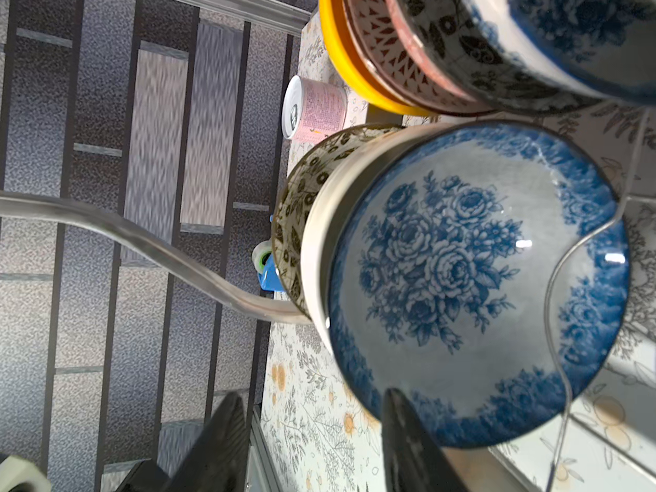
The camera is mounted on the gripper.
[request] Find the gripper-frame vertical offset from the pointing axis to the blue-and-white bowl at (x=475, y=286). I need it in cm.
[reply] down: 2.2
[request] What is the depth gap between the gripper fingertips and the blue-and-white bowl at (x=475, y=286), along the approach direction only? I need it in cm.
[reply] 8.0
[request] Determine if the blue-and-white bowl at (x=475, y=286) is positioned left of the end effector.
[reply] No.
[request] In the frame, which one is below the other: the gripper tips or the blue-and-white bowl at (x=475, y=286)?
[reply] The gripper tips.
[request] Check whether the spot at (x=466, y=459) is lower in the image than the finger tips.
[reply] Yes.
